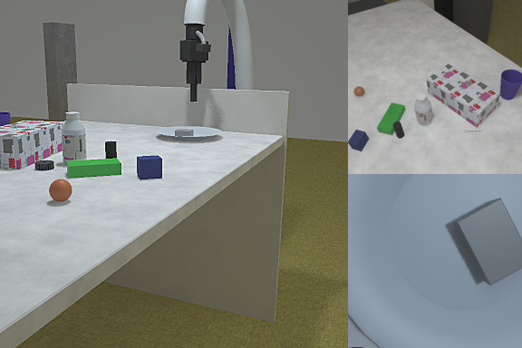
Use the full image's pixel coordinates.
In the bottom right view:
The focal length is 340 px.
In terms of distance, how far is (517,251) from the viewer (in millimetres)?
241

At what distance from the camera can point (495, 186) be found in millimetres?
255

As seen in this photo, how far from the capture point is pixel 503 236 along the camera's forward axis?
9.39 inches

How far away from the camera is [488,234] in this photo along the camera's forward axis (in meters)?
0.237

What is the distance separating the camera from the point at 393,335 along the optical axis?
0.246 metres

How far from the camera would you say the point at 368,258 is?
0.801 feet
